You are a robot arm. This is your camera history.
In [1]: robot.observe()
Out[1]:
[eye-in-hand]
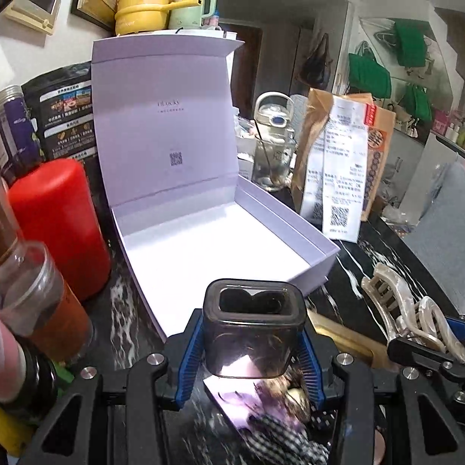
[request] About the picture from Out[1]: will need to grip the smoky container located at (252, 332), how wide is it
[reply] I'd estimate 4.1 centimetres.
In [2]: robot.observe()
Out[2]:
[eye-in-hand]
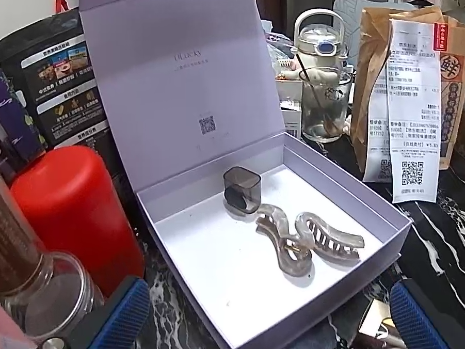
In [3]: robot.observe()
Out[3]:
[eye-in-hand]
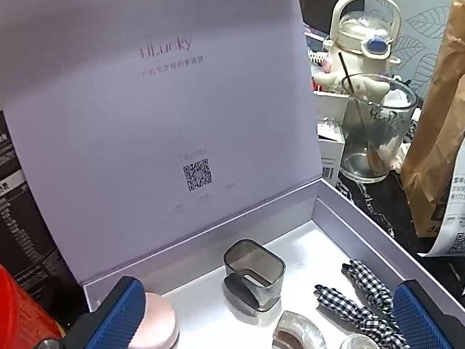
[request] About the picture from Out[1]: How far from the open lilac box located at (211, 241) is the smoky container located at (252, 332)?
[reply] Around 25.3 centimetres, point to point.
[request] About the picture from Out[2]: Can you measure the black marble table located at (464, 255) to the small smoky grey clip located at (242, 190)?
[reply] About 29.0 centimetres, straight-line.
